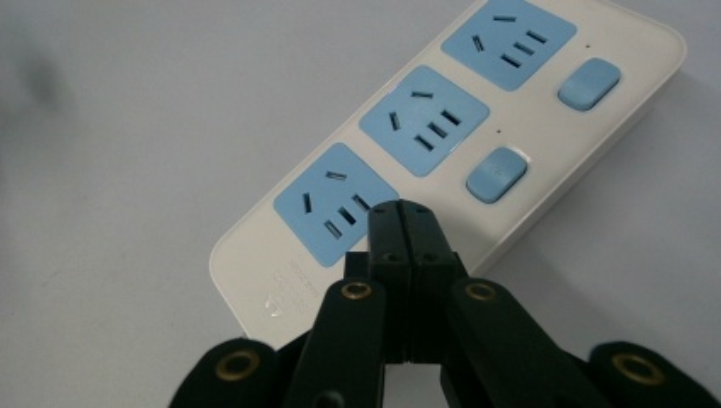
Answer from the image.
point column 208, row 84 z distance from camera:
20.9 centimeters
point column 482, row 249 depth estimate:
10.8 centimeters
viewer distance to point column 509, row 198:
11.1 centimeters
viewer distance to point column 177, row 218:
18.1 centimeters
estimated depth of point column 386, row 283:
7.5 centimeters
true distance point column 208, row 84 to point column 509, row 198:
17.6 centimeters
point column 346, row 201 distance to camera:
12.5 centimeters
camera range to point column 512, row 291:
12.8 centimeters
